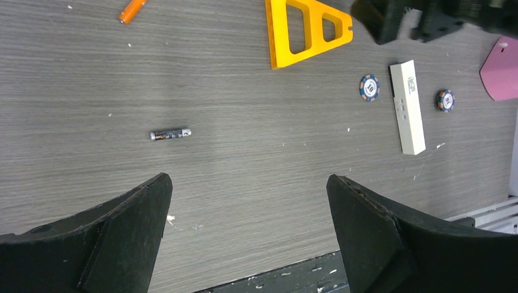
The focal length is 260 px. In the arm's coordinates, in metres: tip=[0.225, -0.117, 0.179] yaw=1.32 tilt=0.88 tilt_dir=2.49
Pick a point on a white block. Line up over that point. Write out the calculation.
White block: at (402, 70)
Going straight down, the gripper lands at: (192, 152)
Error right in the picture ≈ 0.312 m
Error up in the picture ≈ 0.115 m
Picture right, in the arm's axes = (cos(yaw), sin(yaw)) = (cos(1.32), sin(1.32)) = (0.248, 0.969)
Picture up, in the arm's axes = (-sin(yaw), cos(yaw)) = (-0.969, 0.248)
Move = error right × picture right + error up × picture up = 0.312 × (0.248, 0.969) + 0.115 × (-0.969, 0.248) = (-0.034, 0.331) m
Goal = tip + move = (0.225, -0.117) + (-0.034, 0.331) = (0.191, 0.214) m
Distance to move = √((-0.034)² + 0.331²) = 0.333 m
Lined up before moving (within 0.02 m)? 0.333 ≥ 0.02, so no
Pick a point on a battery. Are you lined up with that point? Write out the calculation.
Battery: at (173, 133)
Going straight down, the gripper lands at: (192, 152)
Error right in the picture ≈ -0.022 m
Error up in the picture ≈ 0.022 m
Picture right, in the arm's axes = (cos(yaw), sin(yaw)) = (cos(1.32), sin(1.32)) = (0.248, 0.969)
Picture up, in the arm's axes = (-sin(yaw), cos(yaw)) = (-0.969, 0.248)
Move = error right × picture right + error up × picture up = -0.022 × (0.248, 0.969) + 0.022 × (-0.969, 0.248) = (-0.027, -0.016) m
Goal = tip + move = (0.225, -0.117) + (-0.027, -0.016) = (0.198, -0.133) m
Distance to move = √((-0.027)² + (-0.016)²) = 0.031 m
Lined up (within 0.02 m)? 0.031 ≥ 0.02, so no
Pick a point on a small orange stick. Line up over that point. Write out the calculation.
Small orange stick: at (130, 15)
Going straight down, the gripper lands at: (192, 152)
Error right in the picture ≈ -0.060 m
Error up in the picture ≈ 0.138 m
Picture right, in the arm's axes = (cos(yaw), sin(yaw)) = (cos(1.32), sin(1.32)) = (0.248, 0.969)
Picture up, in the arm's axes = (-sin(yaw), cos(yaw)) = (-0.969, 0.248)
Move = error right × picture right + error up × picture up = -0.060 × (0.248, 0.969) + 0.138 × (-0.969, 0.248) = (-0.149, -0.024) m
Goal = tip + move = (0.225, -0.117) + (-0.149, -0.024) = (0.076, -0.141) m
Distance to move = √((-0.149)² + (-0.024)²) = 0.151 m
Lined up before moving (within 0.02 m)? 0.151 ≥ 0.02, so no
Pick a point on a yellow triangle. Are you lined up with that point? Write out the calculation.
Yellow triangle: at (279, 53)
Going straight down, the gripper lands at: (192, 152)
Error right in the picture ≈ 0.102 m
Error up in the picture ≈ 0.118 m
Picture right, in the arm's axes = (cos(yaw), sin(yaw)) = (cos(1.32), sin(1.32)) = (0.248, 0.969)
Picture up, in the arm's axes = (-sin(yaw), cos(yaw)) = (-0.969, 0.248)
Move = error right × picture right + error up × picture up = 0.102 × (0.248, 0.969) + 0.118 × (-0.969, 0.248) = (-0.089, 0.128) m
Goal = tip + move = (0.225, -0.117) + (-0.089, 0.128) = (0.136, 0.011) m
Distance to move = √((-0.089)² + 0.128²) = 0.156 m
Lined up (within 0.02 m)? 0.156 ≥ 0.02, so no
